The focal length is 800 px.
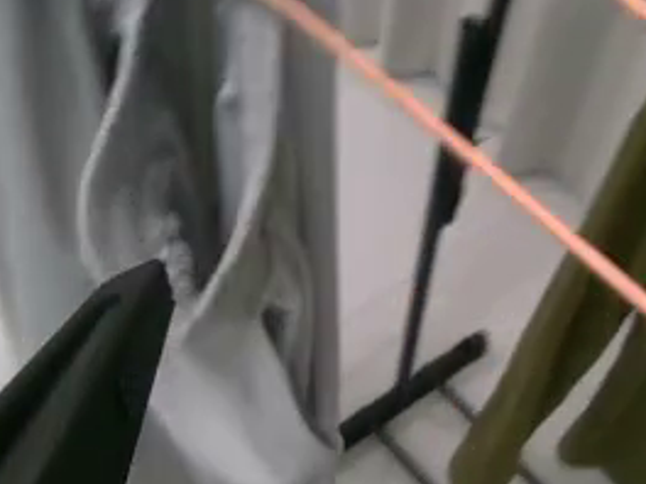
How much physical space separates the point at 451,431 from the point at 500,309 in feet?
0.91

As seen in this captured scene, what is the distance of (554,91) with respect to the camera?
153.3cm

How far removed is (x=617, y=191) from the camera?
0.52 m

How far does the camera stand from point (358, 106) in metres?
1.77

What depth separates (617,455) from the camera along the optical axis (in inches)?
30.66

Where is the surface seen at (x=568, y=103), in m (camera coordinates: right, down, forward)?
(0.489, -0.274, 1.545)

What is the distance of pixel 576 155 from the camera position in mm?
1610

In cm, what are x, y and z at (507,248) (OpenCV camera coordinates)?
(36.8, 1.2, 154.4)

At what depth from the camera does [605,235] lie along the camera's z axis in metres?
0.55

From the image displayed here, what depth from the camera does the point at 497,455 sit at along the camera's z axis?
78.3 centimetres

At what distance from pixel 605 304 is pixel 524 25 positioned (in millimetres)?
1022

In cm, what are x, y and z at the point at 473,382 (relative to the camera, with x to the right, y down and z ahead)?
(26.3, 24.6, 134.6)

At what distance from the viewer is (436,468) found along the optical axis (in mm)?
1239

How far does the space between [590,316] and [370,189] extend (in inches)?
40.66

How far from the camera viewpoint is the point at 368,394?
132.5 centimetres
